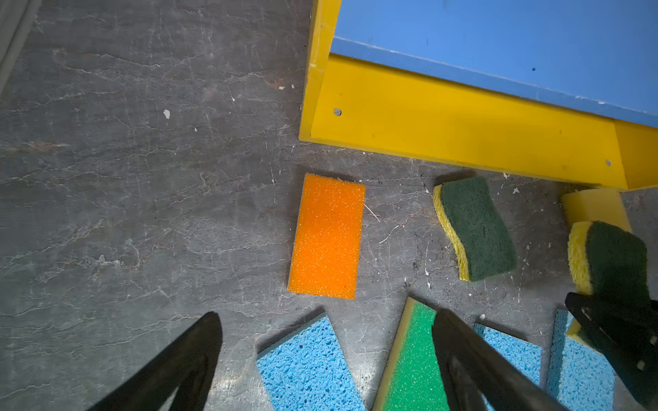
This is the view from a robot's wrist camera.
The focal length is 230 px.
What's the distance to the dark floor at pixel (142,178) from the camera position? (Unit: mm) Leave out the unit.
237
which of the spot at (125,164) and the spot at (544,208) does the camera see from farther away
spot at (544,208)
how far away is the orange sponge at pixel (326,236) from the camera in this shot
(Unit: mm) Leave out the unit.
239
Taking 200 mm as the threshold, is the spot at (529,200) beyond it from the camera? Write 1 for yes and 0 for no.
1
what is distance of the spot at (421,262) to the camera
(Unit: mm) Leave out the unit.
274
